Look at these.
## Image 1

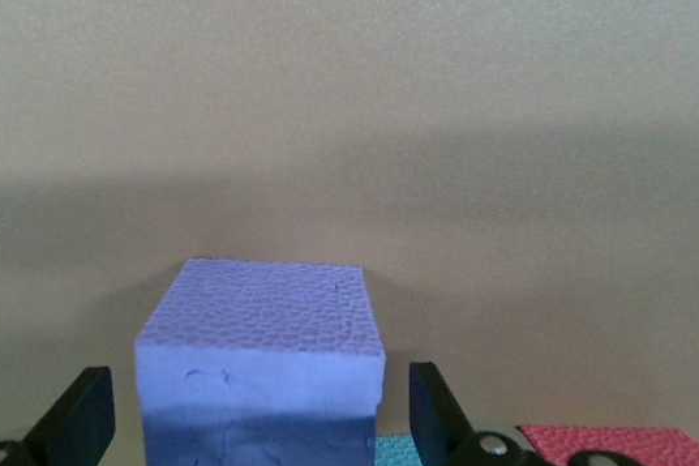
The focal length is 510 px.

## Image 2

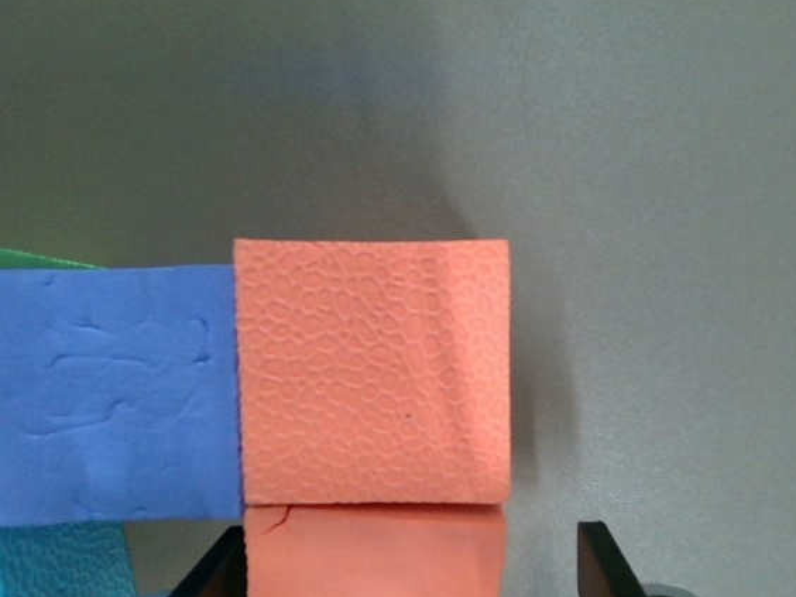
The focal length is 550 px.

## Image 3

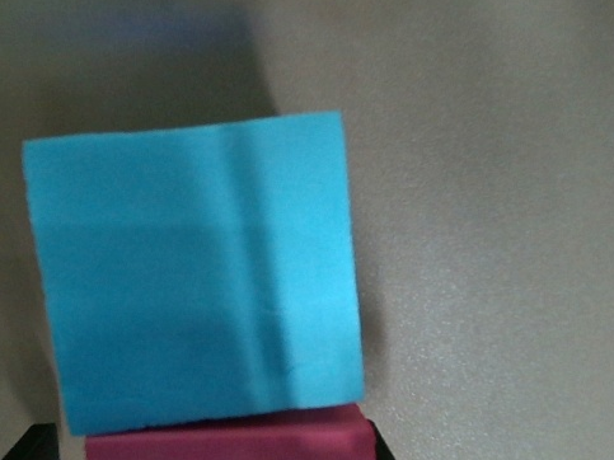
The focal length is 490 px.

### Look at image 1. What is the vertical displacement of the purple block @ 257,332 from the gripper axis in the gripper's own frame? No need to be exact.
1 inch up

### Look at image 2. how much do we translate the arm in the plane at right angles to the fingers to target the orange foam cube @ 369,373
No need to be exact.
0 inches left, then 2 inches up

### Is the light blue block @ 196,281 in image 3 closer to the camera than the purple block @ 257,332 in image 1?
yes

